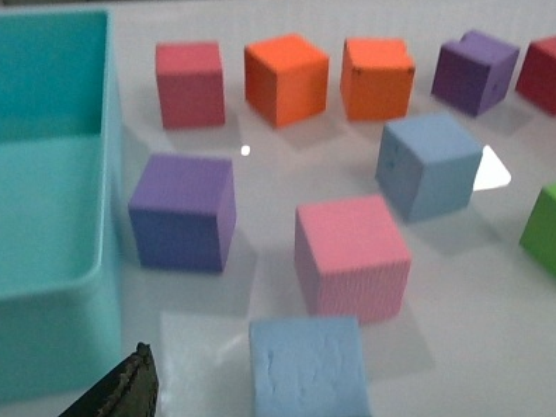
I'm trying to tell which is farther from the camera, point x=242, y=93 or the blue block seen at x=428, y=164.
point x=242, y=93

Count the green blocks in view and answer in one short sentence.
There is one green block in view.

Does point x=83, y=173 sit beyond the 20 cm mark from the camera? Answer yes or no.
yes

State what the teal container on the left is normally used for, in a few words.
Holding or storing items

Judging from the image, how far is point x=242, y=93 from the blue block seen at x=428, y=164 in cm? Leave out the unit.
25.2

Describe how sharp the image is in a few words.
Slightly blurry and soft

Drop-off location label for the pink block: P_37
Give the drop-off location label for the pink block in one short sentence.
The drop-off location label for the pink block is P_37.

